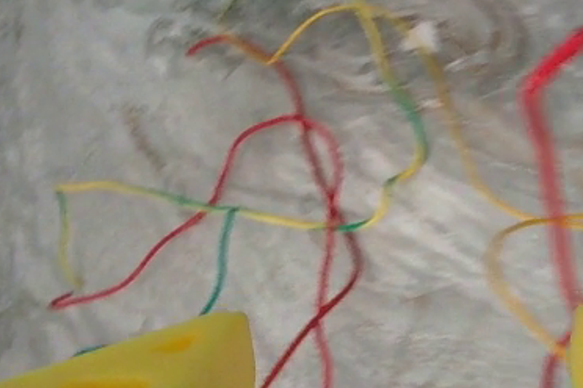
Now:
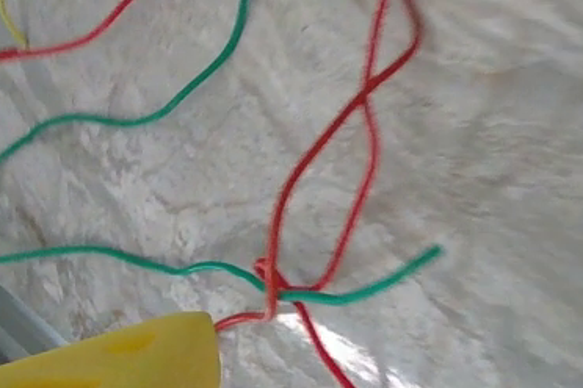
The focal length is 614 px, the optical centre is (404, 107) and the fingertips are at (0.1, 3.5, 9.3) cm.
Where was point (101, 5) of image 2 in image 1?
[136, 253]
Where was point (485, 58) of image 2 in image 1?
[408, 285]
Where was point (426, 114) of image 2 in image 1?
[370, 333]
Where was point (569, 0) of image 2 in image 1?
[463, 236]
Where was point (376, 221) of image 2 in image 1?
out of view
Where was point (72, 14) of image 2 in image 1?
[116, 261]
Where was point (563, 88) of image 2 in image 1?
[465, 307]
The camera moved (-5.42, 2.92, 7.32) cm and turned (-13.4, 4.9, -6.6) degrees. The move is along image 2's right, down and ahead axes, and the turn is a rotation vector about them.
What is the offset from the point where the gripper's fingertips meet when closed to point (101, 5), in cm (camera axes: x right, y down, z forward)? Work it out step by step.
Match in image 1: (136, 253)
Lens distortion: small
Without the rotation = (136, 253) rotated by (13.4, -4.9, 6.6) degrees = (70, 75)
Parallax in y = 75 - 5 = 70 px
Pixels from centre = 75 - 107 = -32 px
Depth = (focal length × move down - pixels from centre × move ahead) / parallax = (614 × 2.92 - (-32) × 7.32) / 70 = (1792.88 - (-234.24)) / 70 = 2027.12 / 70 = 29.0 cm
Right of the camera = (x - centre x) × depth / focal length = (101 - 404) × 29.0 / 614 = -14.3 cm
Down from the camera = (y - centre y) × depth / focal length = (5 - 107) × 29.0 / 614 = -4.8 cm
Offset = (right, down, depth) - fingertips = (-14.3, -4.8, 29.0) - (0.1, 3.5, 9.3) = (-14.4, -8.3, 19.7) cm
Would the fingertips close on that exact spot? no
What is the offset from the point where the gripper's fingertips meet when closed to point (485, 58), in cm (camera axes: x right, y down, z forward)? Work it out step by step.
Match in image 1: (408, 285)
Lens distortion: small
Without the rotation = (408, 285) rotated by (13.4, -4.9, 6.6) degrees = (344, 134)
Parallax in x = 344 - 485 = -141 px
Pixels from centre = 344 - 404 = -60 px
Depth = (focal length × move right - pixels from centre × move ahead) / parallax = (614 × (-5.42) - (-60) × 7.32) / (-141) = (-3327.88 - (-439.2)) / (-141) = -2888.68 / (-141) = 20.5 cm
Right of the camera = (x - centre x) × depth / focal length = (485 - 404) × 20.5 / 614 = 2.7 cm
Down from the camera = (y - centre y) × depth / focal length = (58 - 107) × 20.5 / 614 = -1.6 cm
Offset = (right, down, depth) - fingertips = (2.7, -1.6, 20.5) - (0.1, 3.5, 9.3) = (2.6, -5.1, 11.2) cm
Would the fingertips close on that exact spot? no
